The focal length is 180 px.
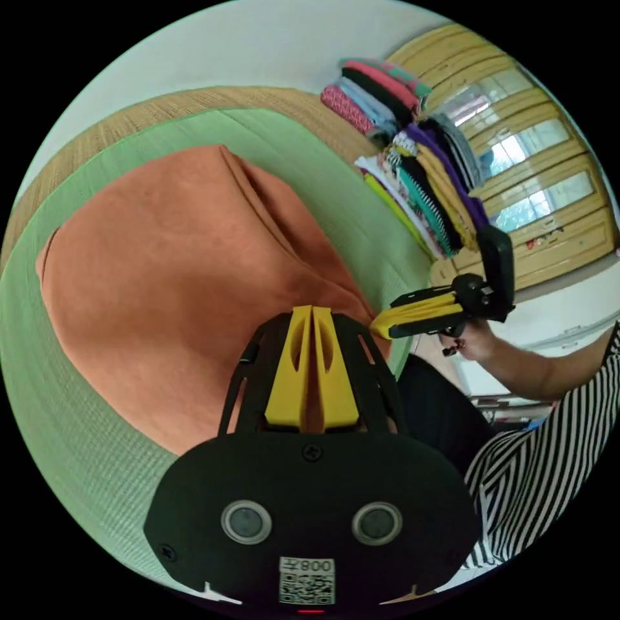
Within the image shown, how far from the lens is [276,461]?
0.04m

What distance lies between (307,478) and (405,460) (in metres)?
0.03

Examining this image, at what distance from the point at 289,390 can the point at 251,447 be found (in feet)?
0.09

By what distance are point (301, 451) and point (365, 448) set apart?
0.066ft

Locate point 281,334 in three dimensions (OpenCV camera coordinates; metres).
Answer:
(-0.017, 0.010, 0.099)

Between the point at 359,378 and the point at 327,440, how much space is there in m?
0.03

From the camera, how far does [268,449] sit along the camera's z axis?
0.152 feet

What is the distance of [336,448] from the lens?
1.86 inches

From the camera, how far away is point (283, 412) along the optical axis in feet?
0.21

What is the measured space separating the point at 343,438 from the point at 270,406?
31 millimetres

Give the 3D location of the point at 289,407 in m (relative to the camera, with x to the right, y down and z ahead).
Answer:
(-0.009, 0.036, 0.065)

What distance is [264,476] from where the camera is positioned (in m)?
0.04

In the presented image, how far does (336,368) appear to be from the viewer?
0.08 meters

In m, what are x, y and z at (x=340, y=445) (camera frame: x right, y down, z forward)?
(0.009, 0.041, 0.048)

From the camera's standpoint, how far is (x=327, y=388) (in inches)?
2.88

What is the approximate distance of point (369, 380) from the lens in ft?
0.25

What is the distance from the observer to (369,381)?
0.246ft
